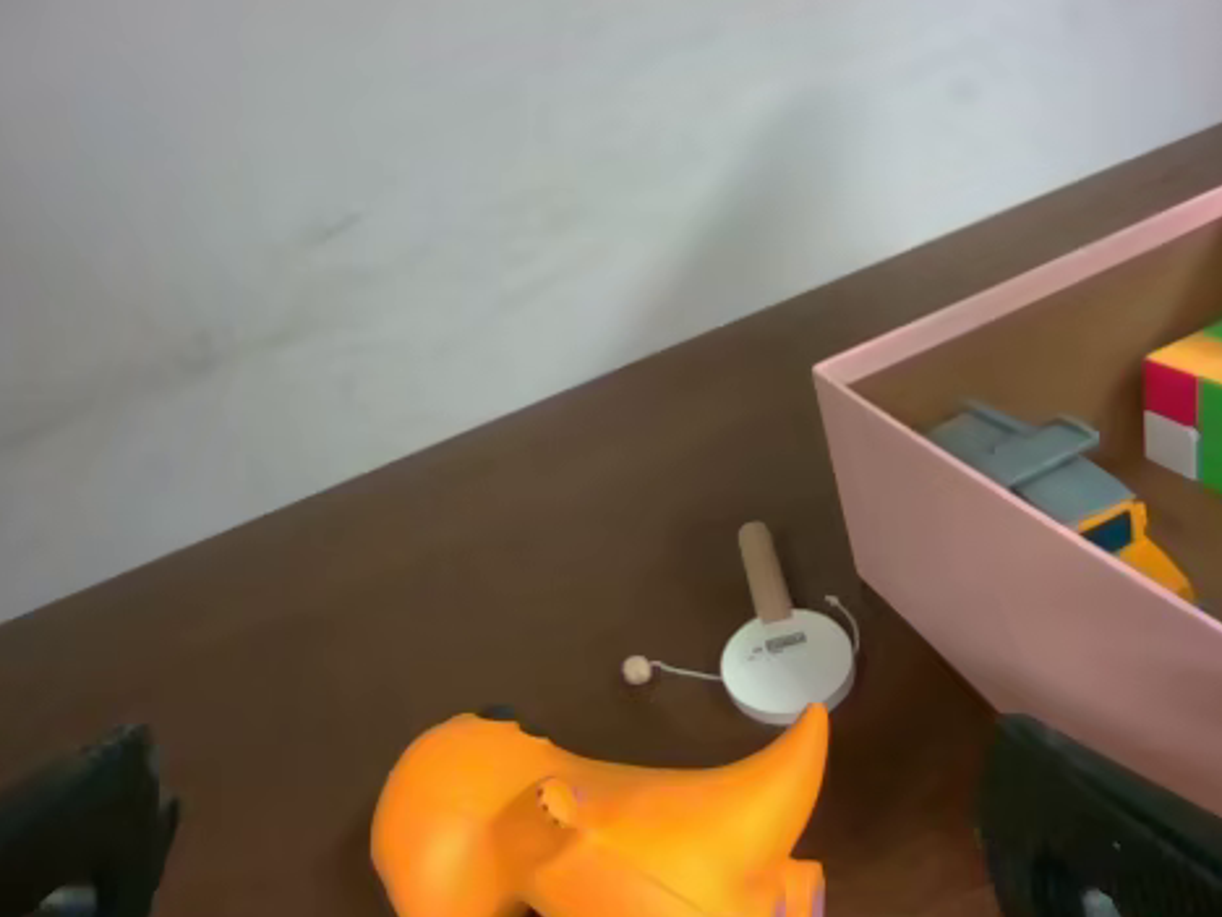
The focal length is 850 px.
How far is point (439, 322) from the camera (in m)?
0.599
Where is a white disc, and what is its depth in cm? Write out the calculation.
Position in the image: (789, 659)
Edge pixels: (725, 687), (854, 644)
Span in pixels = √((854 − 725)² + (687 − 644)²) = 136 px
Physical span ≈ 5.1 cm
Depth = focal length × physical span ÷ span in pixels = 850 × 5.1 ÷ 136 = 31.9 cm
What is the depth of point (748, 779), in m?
0.227
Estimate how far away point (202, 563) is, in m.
0.603
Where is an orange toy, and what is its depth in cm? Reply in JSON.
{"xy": [520, 826], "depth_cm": 23.6}
